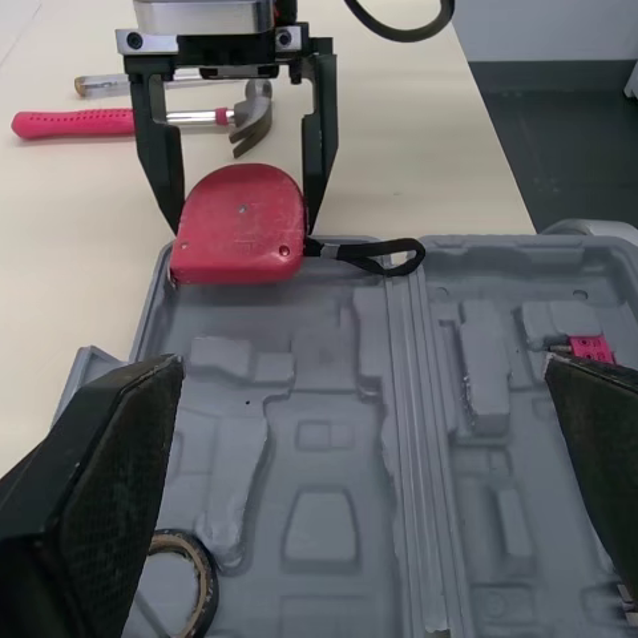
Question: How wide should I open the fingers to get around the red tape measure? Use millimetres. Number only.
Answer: 56

